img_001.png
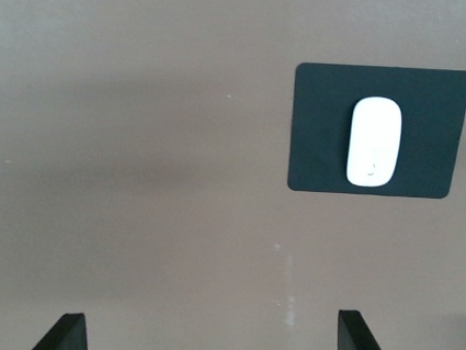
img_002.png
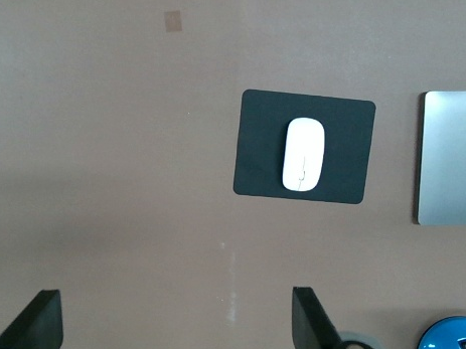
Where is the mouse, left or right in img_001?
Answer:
right
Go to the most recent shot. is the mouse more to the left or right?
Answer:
right
